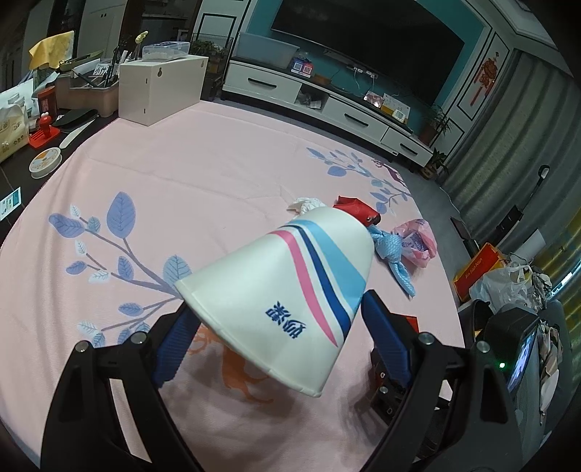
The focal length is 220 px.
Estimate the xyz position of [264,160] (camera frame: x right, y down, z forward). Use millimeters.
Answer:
(-29, -119, 347)

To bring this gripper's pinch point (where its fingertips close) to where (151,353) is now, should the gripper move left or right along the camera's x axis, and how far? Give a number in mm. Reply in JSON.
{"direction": "left", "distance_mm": 48}

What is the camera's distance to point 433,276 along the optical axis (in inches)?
12.19

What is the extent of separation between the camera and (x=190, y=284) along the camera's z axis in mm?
79

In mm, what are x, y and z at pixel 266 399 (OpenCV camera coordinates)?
(-13, 129, 138)

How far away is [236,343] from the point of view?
72mm

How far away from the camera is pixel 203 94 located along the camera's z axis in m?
1.356

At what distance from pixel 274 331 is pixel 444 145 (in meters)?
2.790

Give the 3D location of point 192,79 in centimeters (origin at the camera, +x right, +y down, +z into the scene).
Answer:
(-18.8, -32.1, 35.4)

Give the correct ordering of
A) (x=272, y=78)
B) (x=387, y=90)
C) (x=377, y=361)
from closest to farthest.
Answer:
1. (x=377, y=361)
2. (x=272, y=78)
3. (x=387, y=90)

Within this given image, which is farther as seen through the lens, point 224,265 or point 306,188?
point 306,188

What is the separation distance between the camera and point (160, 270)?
17.8 cm

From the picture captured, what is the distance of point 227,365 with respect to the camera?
14.8 cm

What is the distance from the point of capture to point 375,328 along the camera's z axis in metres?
0.092

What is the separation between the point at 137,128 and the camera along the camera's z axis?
0.991 ft

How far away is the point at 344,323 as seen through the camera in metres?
0.094

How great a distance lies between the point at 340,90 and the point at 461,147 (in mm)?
1643

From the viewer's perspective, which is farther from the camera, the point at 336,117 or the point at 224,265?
the point at 336,117

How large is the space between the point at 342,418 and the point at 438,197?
240.7 centimetres

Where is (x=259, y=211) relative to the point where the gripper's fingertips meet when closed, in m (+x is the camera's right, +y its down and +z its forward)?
(-0.028, -0.061, 0.137)

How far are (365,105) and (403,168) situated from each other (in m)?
0.755

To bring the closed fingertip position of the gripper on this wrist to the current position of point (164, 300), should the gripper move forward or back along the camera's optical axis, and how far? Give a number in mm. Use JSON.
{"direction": "forward", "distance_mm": 32}

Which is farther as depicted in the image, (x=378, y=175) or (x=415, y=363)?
(x=378, y=175)

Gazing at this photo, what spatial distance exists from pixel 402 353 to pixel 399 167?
88.68 inches

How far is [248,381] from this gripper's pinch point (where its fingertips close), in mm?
85

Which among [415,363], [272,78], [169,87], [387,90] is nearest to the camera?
[415,363]

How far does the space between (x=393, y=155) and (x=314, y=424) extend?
2.184 m
